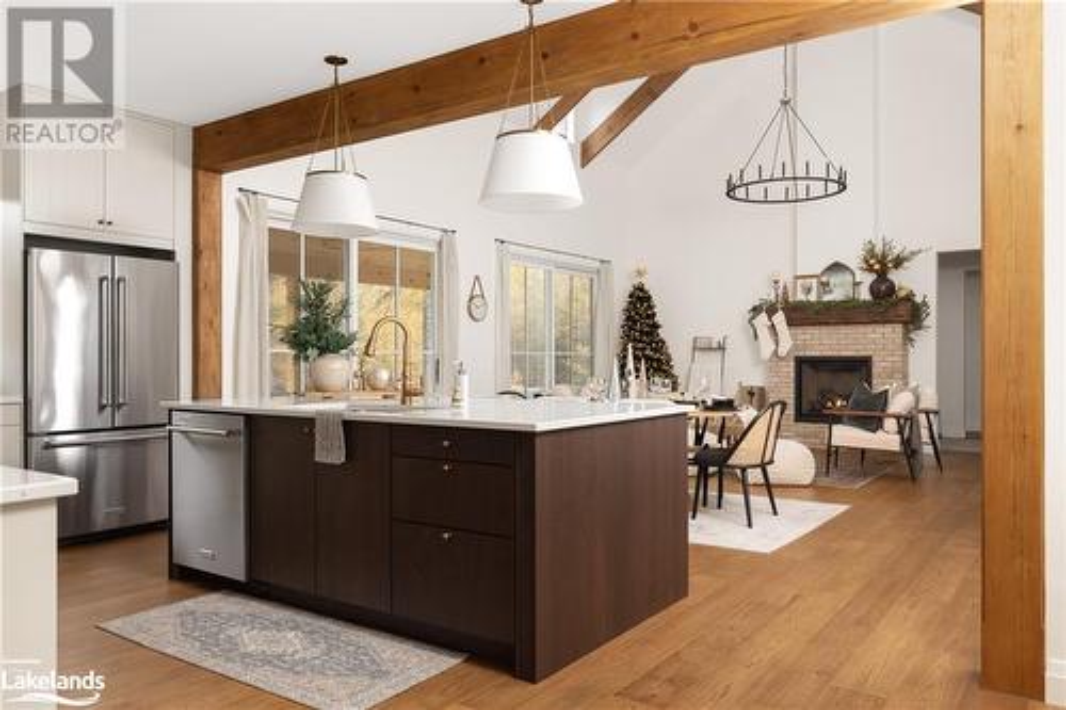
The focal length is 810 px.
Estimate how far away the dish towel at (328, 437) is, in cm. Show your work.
Edge pixels: (330, 410), (330, 465)
True size ≈ 22.6 cm
Size in pixels = 465 − 410 = 55 px
Depth = focal length × true size / size in pixels = 810 × 22.6 / 55 = 332.8 cm
